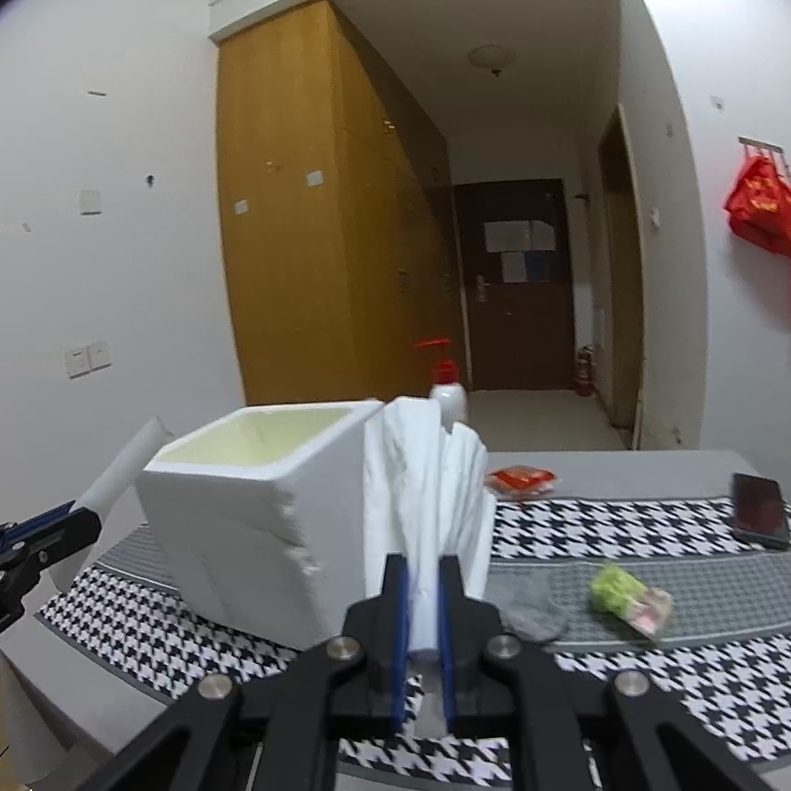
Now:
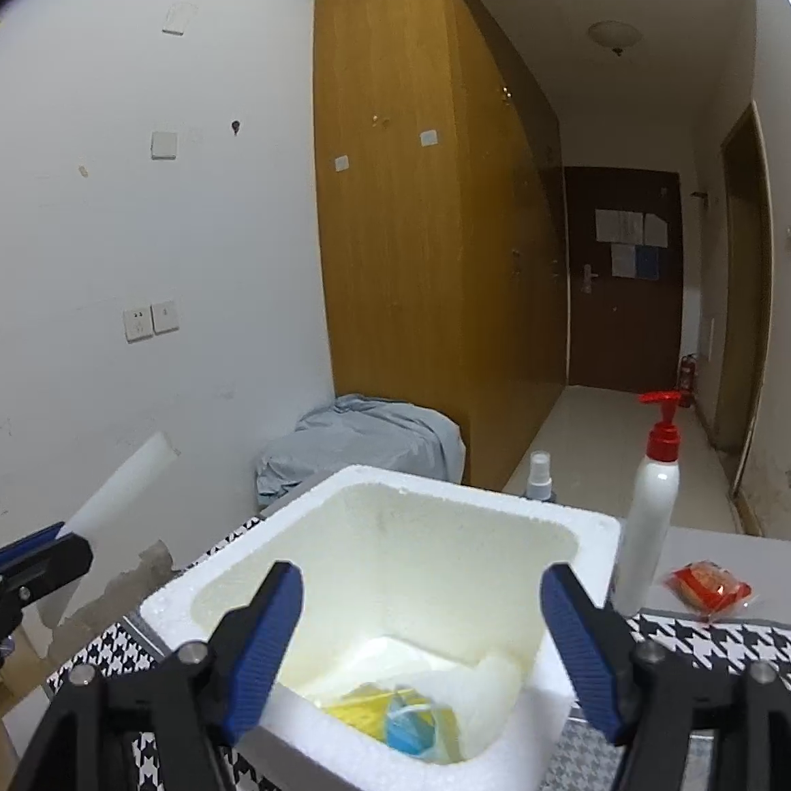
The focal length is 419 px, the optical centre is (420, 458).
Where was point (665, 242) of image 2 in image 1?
[552, 245]
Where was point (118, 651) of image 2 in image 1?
[94, 580]
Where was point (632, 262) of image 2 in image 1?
[522, 268]
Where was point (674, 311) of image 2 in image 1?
[566, 307]
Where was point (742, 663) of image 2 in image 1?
[546, 522]
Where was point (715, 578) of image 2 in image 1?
[523, 471]
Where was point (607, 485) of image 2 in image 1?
hidden
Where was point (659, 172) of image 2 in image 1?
[543, 179]
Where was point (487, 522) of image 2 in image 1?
[313, 417]
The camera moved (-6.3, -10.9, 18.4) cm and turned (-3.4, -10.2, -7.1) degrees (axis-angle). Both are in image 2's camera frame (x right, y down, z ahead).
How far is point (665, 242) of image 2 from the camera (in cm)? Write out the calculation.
Match in image 1: (552, 245)
Lens distortion: too large to triangulate
Depth by eye ≈ 278.1 cm
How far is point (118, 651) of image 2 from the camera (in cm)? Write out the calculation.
Match in image 1: (94, 580)
Lens distortion: too large to triangulate
Depth by eye ≈ 30.4 cm
